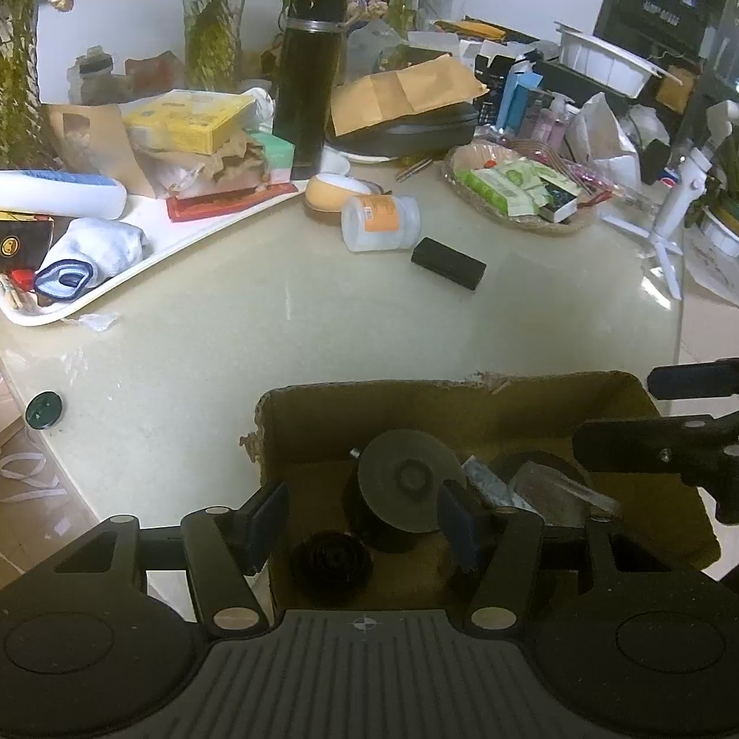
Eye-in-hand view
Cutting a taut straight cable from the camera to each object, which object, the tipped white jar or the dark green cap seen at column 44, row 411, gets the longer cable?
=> the tipped white jar
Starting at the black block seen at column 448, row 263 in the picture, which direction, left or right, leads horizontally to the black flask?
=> left
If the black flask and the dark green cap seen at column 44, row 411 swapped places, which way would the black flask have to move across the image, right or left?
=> left
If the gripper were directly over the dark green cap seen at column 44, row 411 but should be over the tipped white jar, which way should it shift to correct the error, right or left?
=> right
